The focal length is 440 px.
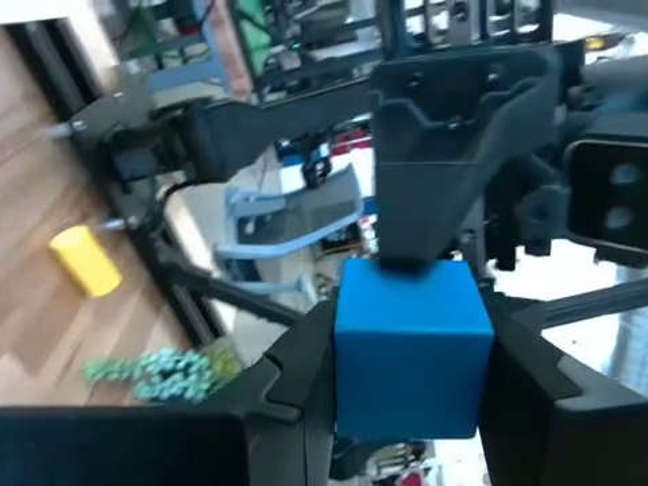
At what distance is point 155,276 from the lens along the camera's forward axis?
1.828 feet

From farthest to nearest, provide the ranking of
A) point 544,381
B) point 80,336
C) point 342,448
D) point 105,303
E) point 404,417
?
point 342,448 → point 105,303 → point 80,336 → point 404,417 → point 544,381

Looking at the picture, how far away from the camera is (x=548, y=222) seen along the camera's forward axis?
171 millimetres

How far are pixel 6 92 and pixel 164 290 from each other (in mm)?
266

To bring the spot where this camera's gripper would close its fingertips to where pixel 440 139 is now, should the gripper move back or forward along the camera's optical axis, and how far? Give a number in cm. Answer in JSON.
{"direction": "forward", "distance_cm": 2.6}

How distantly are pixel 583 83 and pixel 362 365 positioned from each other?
19.3 cm

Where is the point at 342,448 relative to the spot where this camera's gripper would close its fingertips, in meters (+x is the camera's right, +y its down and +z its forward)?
(0.014, 0.348, 0.668)

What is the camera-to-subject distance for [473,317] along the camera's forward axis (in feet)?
0.282

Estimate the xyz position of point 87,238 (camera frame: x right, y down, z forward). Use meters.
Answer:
(-0.213, -0.004, 0.413)

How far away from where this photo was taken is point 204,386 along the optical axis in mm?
464

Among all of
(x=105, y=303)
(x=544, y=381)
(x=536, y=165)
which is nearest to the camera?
(x=544, y=381)

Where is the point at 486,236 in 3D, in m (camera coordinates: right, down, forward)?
(0.068, -0.003, 0.177)

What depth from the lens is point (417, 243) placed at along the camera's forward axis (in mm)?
104

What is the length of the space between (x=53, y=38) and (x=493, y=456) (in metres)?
0.535

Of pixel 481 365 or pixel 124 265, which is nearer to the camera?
pixel 481 365

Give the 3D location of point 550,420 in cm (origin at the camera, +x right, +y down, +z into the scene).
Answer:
(3.3, 2.6, 6.1)

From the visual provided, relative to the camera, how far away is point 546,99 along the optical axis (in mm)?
130

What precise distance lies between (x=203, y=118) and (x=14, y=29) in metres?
0.173

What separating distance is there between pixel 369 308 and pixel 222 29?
60.77 inches

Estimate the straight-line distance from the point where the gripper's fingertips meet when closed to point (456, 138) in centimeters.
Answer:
6.0

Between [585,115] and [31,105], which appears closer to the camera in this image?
[585,115]

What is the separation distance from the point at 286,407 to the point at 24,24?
0.494m

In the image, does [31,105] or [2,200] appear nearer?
[2,200]

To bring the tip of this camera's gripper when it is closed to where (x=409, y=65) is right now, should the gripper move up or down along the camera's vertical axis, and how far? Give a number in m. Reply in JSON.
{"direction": "up", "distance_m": 0.077}

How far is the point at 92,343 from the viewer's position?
421 millimetres

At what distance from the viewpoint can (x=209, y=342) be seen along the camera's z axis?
0.630 metres

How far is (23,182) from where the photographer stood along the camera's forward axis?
0.387 m
